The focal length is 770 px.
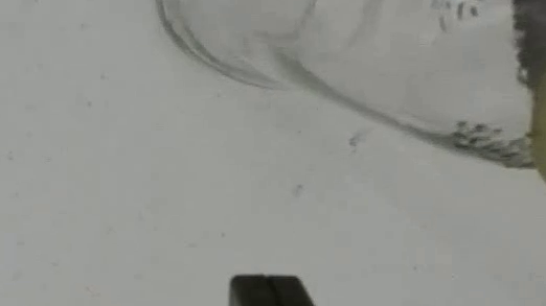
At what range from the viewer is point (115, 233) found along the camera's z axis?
0.30m

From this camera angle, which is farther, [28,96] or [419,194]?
[419,194]

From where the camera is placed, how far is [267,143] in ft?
1.09

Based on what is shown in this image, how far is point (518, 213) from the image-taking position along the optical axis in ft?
1.45

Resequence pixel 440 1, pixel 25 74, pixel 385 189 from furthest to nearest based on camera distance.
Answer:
1. pixel 385 189
2. pixel 25 74
3. pixel 440 1

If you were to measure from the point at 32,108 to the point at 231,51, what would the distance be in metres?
0.08

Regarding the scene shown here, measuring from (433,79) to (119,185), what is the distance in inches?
5.81

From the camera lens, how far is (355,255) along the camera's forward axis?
1.249 feet

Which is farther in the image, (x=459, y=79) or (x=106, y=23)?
(x=106, y=23)

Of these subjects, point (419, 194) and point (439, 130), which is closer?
point (439, 130)

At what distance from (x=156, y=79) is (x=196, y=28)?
0.078ft

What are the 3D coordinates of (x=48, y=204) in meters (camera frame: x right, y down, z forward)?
(-0.084, 0.019, 0.279)

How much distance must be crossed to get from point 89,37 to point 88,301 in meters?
0.11

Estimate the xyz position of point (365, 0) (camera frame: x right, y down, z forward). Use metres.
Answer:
(0.022, -0.037, 0.202)

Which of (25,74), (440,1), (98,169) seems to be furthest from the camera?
(98,169)

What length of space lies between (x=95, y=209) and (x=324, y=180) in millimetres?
111

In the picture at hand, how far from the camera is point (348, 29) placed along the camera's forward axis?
207 mm

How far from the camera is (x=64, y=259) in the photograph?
28.9 cm

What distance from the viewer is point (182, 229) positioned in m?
0.32

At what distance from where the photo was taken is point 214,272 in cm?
33.4

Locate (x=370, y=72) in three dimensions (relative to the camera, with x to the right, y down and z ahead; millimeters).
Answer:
(23, -19, 201)

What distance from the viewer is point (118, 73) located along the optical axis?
0.28 meters

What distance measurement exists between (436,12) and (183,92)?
14.0 cm
